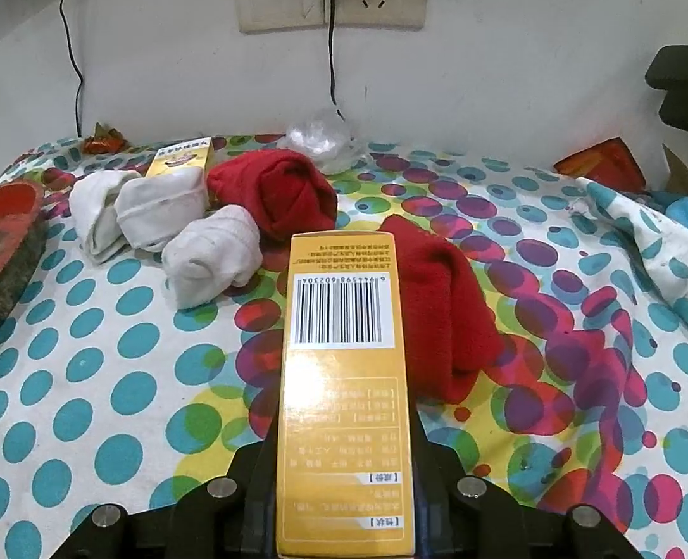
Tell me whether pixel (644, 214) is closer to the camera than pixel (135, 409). no
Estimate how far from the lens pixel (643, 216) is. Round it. 8 inches
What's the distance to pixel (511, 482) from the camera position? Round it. 5 inches
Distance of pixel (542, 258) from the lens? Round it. 9 inches
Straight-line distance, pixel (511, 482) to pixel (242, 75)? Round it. 16 inches
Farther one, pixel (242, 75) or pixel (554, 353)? pixel (242, 75)
